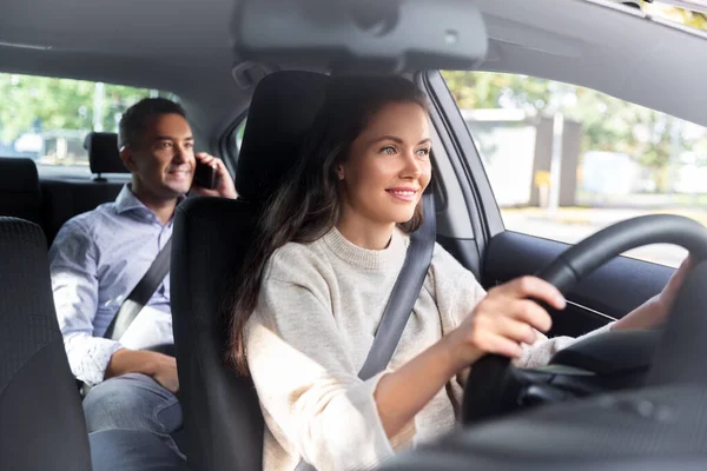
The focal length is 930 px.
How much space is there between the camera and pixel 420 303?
1.58 metres

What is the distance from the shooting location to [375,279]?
1.60 m

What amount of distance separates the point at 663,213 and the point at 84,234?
79.0 inches

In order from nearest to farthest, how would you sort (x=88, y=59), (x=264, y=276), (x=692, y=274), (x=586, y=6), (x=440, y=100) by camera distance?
(x=692, y=274), (x=586, y=6), (x=264, y=276), (x=440, y=100), (x=88, y=59)

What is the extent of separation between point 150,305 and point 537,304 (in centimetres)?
185

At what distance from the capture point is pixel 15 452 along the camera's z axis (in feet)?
4.18

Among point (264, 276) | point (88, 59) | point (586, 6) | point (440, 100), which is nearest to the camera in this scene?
point (586, 6)

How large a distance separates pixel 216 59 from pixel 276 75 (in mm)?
695

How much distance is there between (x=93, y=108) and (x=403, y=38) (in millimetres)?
1997

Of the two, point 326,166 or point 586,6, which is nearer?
point 586,6

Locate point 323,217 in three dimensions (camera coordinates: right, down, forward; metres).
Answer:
(-0.05, -0.03, 1.61)

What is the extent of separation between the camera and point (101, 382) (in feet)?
7.64

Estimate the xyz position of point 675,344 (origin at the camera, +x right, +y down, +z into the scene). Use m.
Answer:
(0.32, 0.11, 0.92)

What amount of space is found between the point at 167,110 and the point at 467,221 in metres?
1.11

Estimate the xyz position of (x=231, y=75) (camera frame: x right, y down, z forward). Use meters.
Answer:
(-0.33, -0.43, 2.49)

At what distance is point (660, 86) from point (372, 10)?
1.52 ft

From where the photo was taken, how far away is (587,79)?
1.42 m

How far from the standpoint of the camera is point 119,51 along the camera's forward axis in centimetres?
238

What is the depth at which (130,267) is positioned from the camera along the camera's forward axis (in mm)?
2775

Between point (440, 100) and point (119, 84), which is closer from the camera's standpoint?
point (440, 100)

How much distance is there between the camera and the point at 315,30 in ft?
5.24

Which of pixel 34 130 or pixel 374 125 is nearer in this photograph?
pixel 374 125

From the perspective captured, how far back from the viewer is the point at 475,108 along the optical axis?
2.06 m
